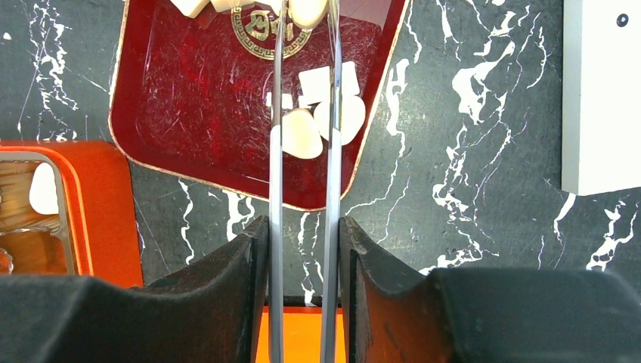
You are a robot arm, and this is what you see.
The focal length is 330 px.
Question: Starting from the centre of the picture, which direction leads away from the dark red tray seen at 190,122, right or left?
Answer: right

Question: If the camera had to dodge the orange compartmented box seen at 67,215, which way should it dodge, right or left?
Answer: right

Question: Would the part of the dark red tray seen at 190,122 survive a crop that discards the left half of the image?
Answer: no

